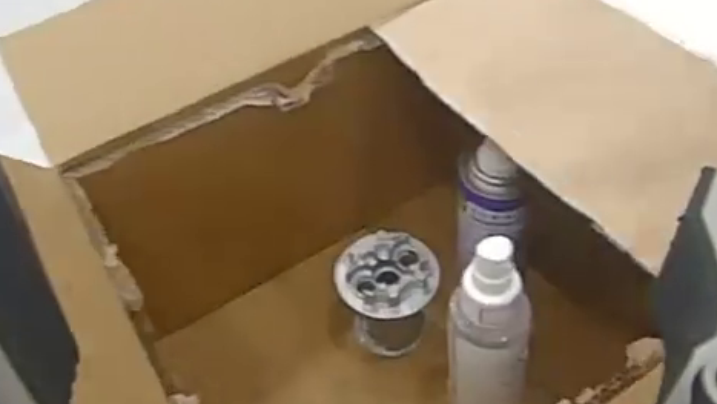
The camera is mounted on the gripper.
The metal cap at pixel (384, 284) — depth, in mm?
Around 417 millimeters.

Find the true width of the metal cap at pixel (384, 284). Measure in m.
0.058 meters or so.

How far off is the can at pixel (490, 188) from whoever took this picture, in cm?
39.2 centimeters, roughly.

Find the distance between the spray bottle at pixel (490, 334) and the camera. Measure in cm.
The camera is 33.8 centimeters from the spray bottle at pixel (490, 334).

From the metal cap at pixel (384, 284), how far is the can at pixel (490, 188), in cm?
Somewhere around 8.2 centimeters.

